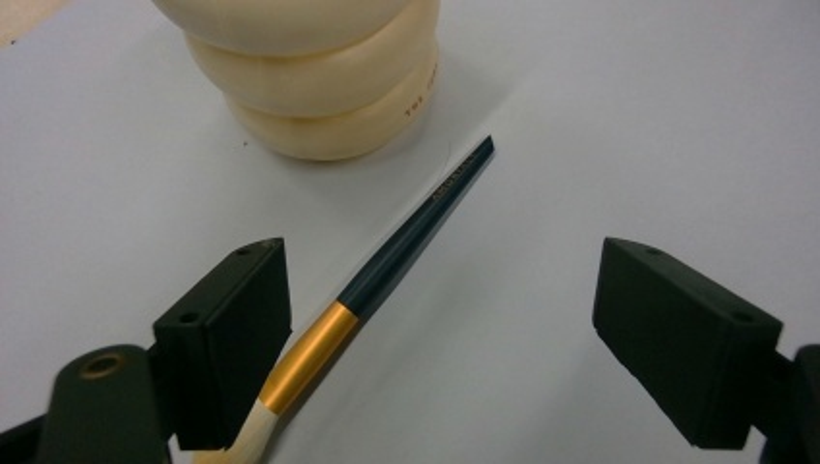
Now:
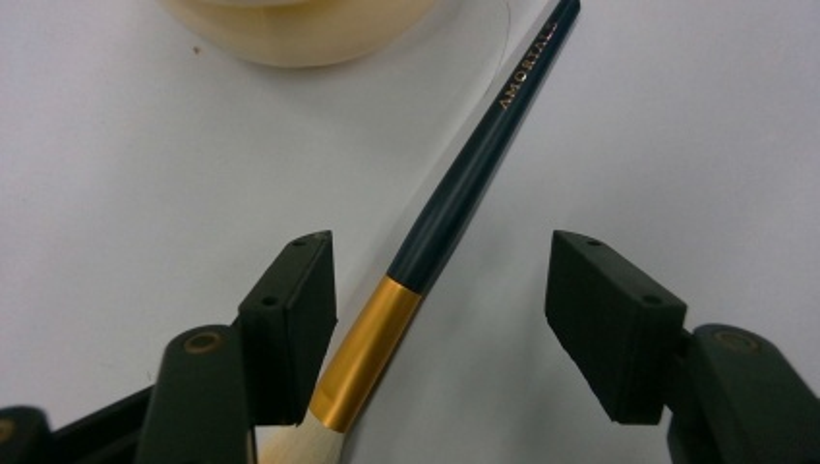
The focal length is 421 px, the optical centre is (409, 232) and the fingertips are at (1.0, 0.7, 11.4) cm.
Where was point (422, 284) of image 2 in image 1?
[361, 308]
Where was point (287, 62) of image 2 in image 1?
[301, 155]
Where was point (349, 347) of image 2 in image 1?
[296, 350]
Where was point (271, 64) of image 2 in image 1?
[291, 155]
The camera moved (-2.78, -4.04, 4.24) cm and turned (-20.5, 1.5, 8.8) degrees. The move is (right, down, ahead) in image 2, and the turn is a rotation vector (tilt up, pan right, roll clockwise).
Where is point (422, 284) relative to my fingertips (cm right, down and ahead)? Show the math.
Match in image 1: (361, 308)
Lens distortion: small
Corrected for the turn = (361, 308) rotated by (20.5, -1.5, -8.8) degrees = (350, 164)
Disparity in y = 164 - 284 = -120 px
Pixels from centre = 164 - 232 = -68 px
Depth = (focal length × move down - pixels from centre × move ahead) / disparity = (421 × (-4.04) - (-68) × 4.24) / (-120) = (-1700.84 - (-288.32)) / (-120) = -1412.52 / (-120) = 11.8 cm
Right of the camera = (x - centre x) × depth / focal length = (422 - 409) × 11.8 / 421 = 0.4 cm
Down from the camera = (y - centre y) × depth / focal length = (284 - 232) × 11.8 / 421 = 1.5 cm
Offset = (right, down, depth) - fingertips = (0.4, 1.5, 11.8) - (1.0, 0.7, 11.4) = (-0.6, 0.8, 0.4) cm
Between the fingers? yes
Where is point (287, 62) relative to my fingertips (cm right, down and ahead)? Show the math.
Match in image 1: (301, 155)
Lens distortion: small
Corrected for the turn = (301, 155) rotated by (20.5, -1.5, -8.8) degrees = (249, 2)
Disparity in y = 2 - 62 = -60 px
Pixels from centre = 2 - 232 = -230 px
Depth = (focal length × move down - pixels from centre × move ahead) / disparity = (421 × (-4.04) - (-230) × 4.24) / (-60) = (-1700.84 - (-975.2)) / (-60) = -725.64 / (-60) = 12.1 cm
Right of the camera = (x - centre x) × depth / focal length = (287 - 409) × 12.1 / 421 = -3.5 cm
Down from the camera = (y - centre y) × depth / focal length = (62 - 232) × 12.1 / 421 = -4.9 cm
Offset = (right, down, depth) - fingertips = (-3.5, -4.9, 12.1) - (1.0, 0.7, 11.4) = (-4.5, -5.6, 0.7) cm
Between the fingers? no
